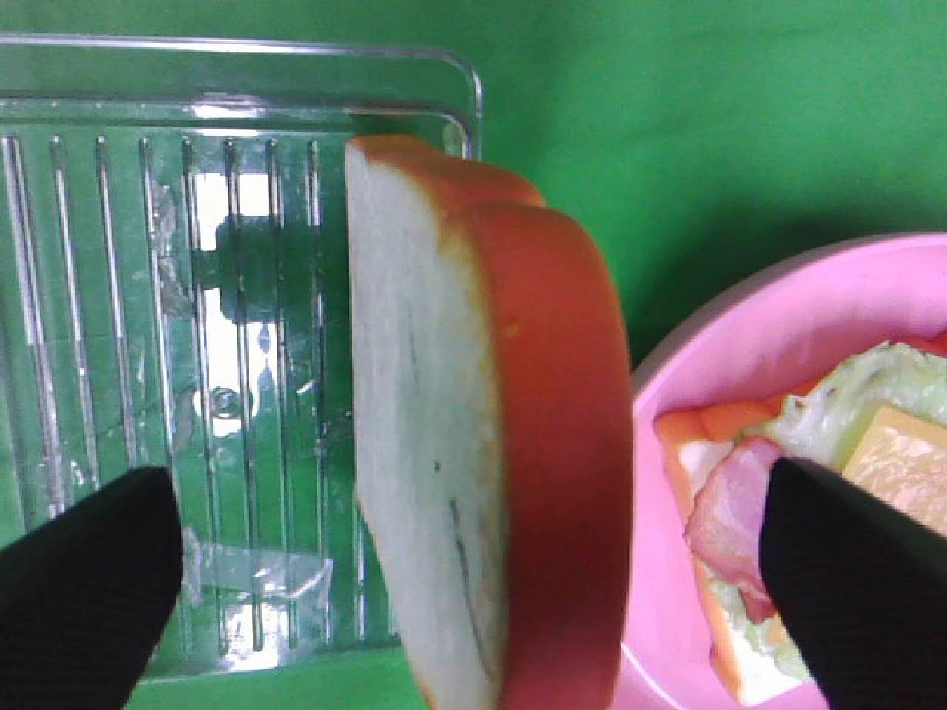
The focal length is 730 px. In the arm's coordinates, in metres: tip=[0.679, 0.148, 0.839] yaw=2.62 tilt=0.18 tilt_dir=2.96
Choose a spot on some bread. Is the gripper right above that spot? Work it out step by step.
Bread: at (491, 370)
Spot straight below the gripper: (470, 514)
Gap right in the image ~ -0.001 m
Gap up in the image ~ 0.033 m
Image right, in the arm's axes = (cos(yaw), sin(yaw)) = (cos(2.62), sin(2.62)) = (-0.867, 0.498)
Image up, in the arm's axes = (-sin(yaw), cos(yaw)) = (-0.498, -0.867)
Move = gap right * image right + gap up * image up = -0.001 * (-0.867, 0.498) + 0.033 * (-0.498, -0.867) = (-0.016, -0.029) m
Target = tip + move = (0.679, 0.148) + (-0.016, -0.029) = (0.663, 0.119) m
Length of the move = sqrt((-0.016)**2 + (-0.029)**2) = 0.033 m
Lined up (within 0.02 m)? 0.033 >= 0.02, so no
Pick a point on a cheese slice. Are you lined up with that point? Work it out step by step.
Cheese slice: at (898, 459)
Spot straight below the gripper: (470, 514)
Gap right in the image ~ 0.147 m
Gap up in the image ~ -0.037 m, after correcting for the viewing angle (in raw pixels, the point is above the landing spot)
Image right, in the arm's axes = (cos(yaw), sin(yaw)) = (cos(2.62), sin(2.62)) = (-0.867, 0.498)
Image up, in the arm's axes = (-sin(yaw), cos(yaw)) = (-0.498, -0.867)
Move = gap right * image right + gap up * image up = 0.147 * (-0.867, 0.498) + (-0.037) * (-0.498, -0.867) = (-0.109, 0.105) m
Target = tip + move = (0.679, 0.148) + (-0.109, 0.105) = (0.570, 0.253) m
Length of the move = sqrt((-0.109)**2 + 0.105**2) = 0.151 m
Lined up (within 0.02 m)? 0.151 >= 0.02, so no
